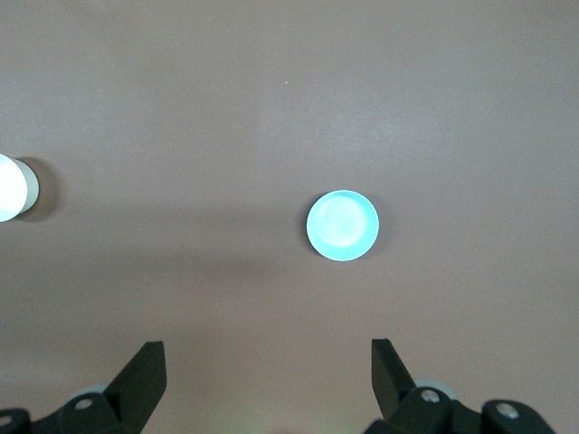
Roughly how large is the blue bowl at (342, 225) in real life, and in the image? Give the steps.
Actual size ≈ 12.3 cm
Edges: (307, 225), (378, 225)
Size in pixels = 378 - 307 = 71 px
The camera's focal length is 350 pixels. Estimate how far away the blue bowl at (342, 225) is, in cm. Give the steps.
Distance = focal length · actual size / size in pixels = 350 · 12.3 / 71 = 60.6 cm
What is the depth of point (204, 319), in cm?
67.8
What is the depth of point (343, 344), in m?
0.68
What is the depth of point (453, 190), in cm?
62.1
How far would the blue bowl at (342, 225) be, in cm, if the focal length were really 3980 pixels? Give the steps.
Distance = focal length · actual size / size in pixels = 3980 · 12.3 / 71 = 689.5 cm
